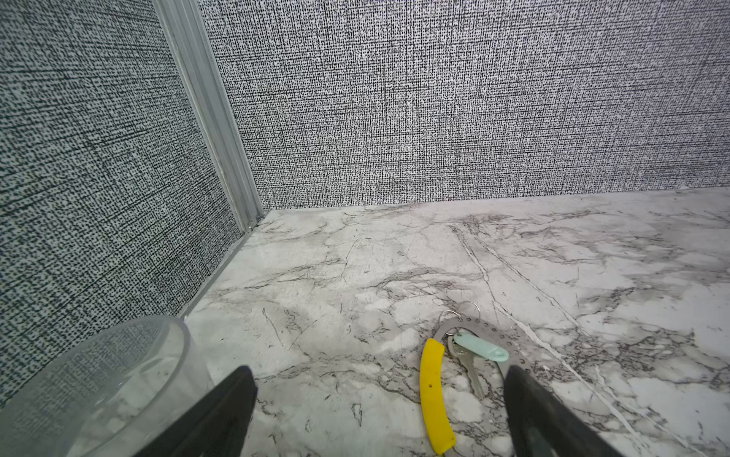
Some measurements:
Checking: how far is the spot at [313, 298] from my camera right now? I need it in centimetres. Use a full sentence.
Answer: The depth of the spot at [313, 298] is 30.3 cm.
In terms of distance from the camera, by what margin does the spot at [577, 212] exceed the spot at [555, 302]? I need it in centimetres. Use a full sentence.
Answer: The camera's distance to the spot at [577, 212] is greater than its distance to the spot at [555, 302] by 13.9 cm.
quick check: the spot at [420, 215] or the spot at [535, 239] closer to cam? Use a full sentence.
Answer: Measured from the camera, the closer of the spot at [420, 215] and the spot at [535, 239] is the spot at [535, 239].
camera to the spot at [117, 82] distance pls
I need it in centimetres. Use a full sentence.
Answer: In camera coordinates, the spot at [117, 82] has a depth of 30.1 cm.
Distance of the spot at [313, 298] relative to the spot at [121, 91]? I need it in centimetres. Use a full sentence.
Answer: The vector from the spot at [121, 91] to the spot at [313, 298] has a length of 32.7 cm.
